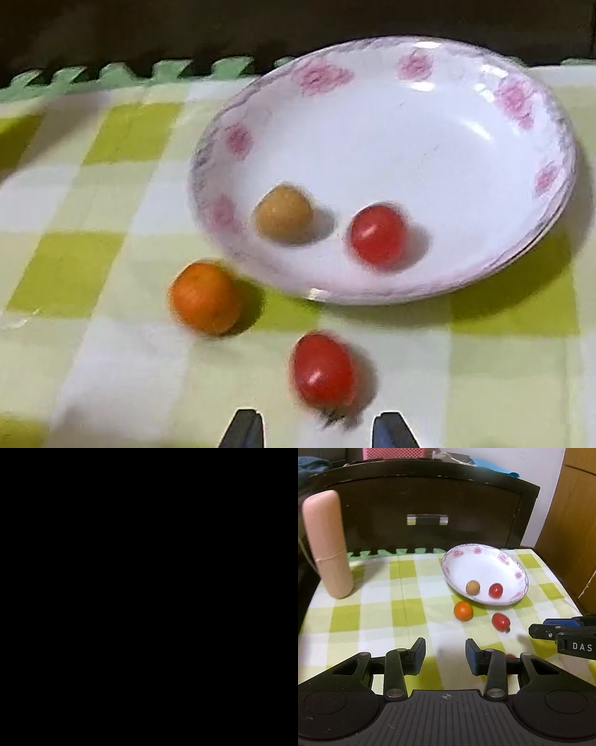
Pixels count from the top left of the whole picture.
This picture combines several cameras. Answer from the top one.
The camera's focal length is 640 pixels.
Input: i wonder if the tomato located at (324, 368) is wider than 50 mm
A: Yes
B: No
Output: B
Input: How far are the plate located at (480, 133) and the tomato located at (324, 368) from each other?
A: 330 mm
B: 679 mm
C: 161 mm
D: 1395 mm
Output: C
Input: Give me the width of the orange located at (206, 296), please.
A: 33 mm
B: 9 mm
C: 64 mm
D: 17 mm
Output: A
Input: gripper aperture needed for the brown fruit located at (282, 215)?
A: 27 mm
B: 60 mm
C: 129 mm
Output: A
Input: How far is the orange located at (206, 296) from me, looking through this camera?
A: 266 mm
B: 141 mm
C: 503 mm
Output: A
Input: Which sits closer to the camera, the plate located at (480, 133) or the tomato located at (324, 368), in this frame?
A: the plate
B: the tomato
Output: B
